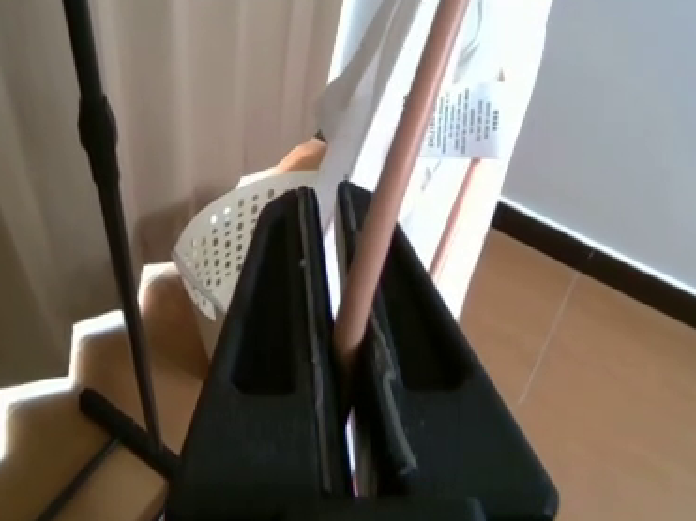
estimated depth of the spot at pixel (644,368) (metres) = 1.46
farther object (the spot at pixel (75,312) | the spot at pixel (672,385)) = spot at pixel (672,385)
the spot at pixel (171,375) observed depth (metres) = 1.22
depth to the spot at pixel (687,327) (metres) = 1.55
